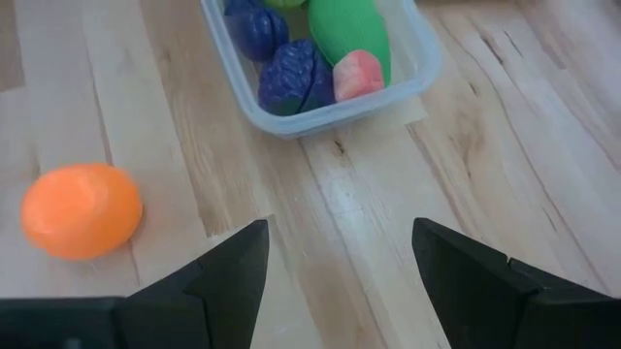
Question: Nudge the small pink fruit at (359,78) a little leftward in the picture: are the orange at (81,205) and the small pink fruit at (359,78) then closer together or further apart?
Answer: closer together

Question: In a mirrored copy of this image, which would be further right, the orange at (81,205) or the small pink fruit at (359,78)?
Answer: the orange

